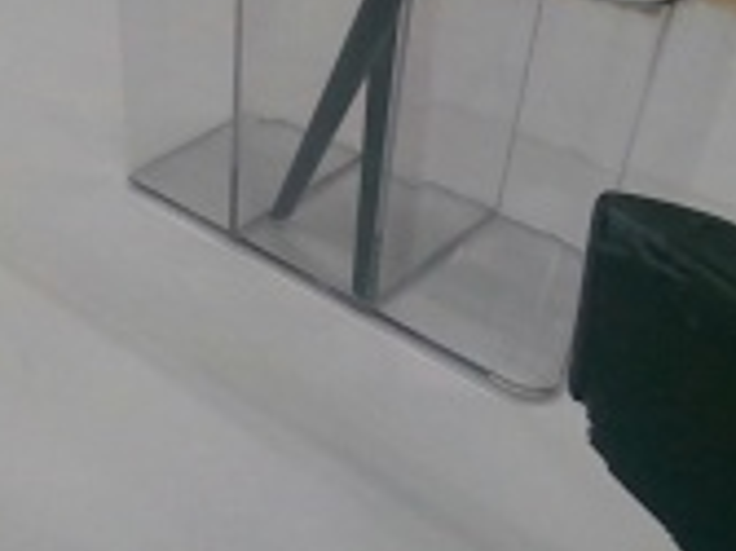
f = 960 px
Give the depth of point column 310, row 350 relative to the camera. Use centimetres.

21.9 centimetres

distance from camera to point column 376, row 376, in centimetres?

21.5 centimetres

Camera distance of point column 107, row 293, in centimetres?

22.5 centimetres

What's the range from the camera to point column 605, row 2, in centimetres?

16.0 centimetres

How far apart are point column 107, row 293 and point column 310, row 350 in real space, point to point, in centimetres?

5.1 centimetres

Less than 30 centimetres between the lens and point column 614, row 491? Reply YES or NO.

YES

